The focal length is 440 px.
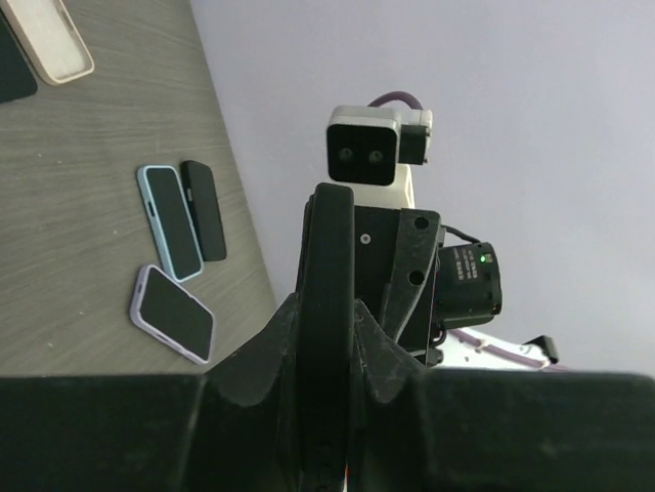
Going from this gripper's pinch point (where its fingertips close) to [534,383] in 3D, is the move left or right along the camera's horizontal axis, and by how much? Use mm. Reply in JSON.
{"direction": "right", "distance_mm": 18}

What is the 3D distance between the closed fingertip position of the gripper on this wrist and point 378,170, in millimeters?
138

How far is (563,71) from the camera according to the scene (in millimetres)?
724

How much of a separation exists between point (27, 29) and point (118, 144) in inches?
5.53

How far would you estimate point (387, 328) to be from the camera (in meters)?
0.205

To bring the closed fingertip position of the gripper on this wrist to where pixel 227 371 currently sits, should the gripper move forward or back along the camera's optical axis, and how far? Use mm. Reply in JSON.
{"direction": "back", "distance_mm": 70}

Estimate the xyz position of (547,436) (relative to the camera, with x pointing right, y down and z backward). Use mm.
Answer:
(16, 14, -31)

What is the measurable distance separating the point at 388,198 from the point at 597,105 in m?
0.643

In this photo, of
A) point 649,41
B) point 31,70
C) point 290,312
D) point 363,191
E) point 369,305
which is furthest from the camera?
point 649,41

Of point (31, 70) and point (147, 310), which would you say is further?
point (147, 310)

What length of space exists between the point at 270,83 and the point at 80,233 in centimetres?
49.2

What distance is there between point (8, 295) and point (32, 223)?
2.74 inches

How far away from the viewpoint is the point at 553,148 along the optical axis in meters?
0.754

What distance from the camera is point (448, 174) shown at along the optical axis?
2.612 feet

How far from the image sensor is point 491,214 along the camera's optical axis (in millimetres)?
799

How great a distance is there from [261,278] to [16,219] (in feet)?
1.608

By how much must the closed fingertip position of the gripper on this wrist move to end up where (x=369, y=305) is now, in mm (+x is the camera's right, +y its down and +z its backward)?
(26, 14, -96)

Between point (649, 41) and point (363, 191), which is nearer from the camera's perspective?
point (363, 191)

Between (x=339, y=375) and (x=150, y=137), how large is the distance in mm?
582

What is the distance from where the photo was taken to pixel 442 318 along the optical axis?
0.323 meters

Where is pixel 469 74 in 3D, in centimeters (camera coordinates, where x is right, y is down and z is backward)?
(24.3, -29.3, -75.2)

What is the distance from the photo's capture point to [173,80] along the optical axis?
0.675m

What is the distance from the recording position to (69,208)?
1.427 ft

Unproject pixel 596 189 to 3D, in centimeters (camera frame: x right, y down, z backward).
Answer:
(46.6, -9.8, -75.7)

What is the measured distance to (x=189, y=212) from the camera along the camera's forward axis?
62.8cm

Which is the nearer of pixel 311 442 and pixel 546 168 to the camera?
pixel 311 442

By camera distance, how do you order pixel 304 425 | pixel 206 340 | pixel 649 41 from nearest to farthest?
pixel 304 425 < pixel 206 340 < pixel 649 41
